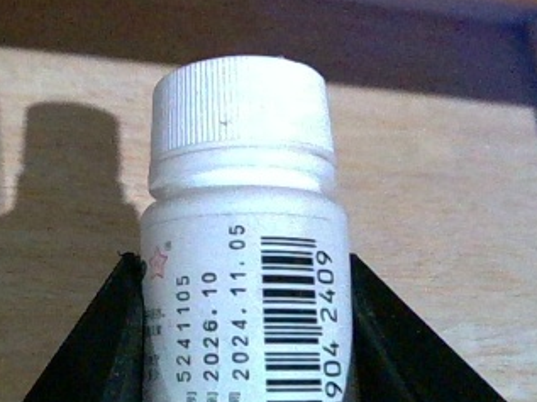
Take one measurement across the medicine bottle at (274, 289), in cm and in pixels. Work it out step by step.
True span: about 2.7 cm
Edge pixels: (143, 289), (351, 289)
Apparent span = 351 - 143 = 208 px
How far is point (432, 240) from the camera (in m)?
0.216
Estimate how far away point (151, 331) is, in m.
0.084
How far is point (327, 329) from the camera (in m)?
0.081
